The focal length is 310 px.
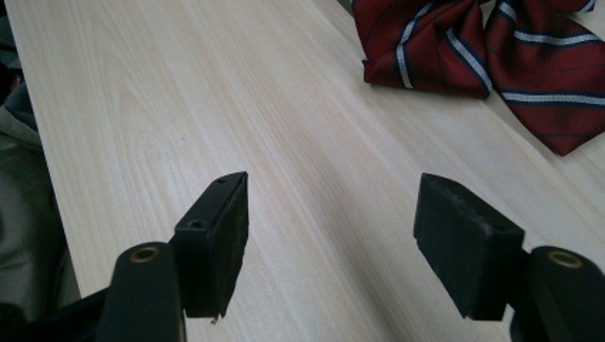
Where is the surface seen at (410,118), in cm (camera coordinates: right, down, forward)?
(6.1, -2.9, 17.4)

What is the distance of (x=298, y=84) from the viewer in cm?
19.4

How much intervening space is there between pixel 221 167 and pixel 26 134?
0.790 feet

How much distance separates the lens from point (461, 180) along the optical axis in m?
0.160

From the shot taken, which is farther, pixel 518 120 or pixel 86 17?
pixel 86 17

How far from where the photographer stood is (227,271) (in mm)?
80

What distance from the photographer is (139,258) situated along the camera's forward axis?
2.60 inches

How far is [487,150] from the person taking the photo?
16.2 centimetres

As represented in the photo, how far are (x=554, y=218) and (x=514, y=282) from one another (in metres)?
0.108

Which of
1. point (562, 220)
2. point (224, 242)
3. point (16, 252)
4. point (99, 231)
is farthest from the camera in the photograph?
point (16, 252)

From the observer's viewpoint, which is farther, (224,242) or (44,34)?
(44,34)

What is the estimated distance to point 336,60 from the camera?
7.64 inches

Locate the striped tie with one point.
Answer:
(455,49)

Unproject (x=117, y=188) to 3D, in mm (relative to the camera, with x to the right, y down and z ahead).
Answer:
(-118, 12, 198)

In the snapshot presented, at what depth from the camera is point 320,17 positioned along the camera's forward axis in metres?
0.206

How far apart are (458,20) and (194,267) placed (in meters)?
0.171

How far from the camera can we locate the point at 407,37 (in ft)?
0.535

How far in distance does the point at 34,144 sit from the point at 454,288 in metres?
0.372
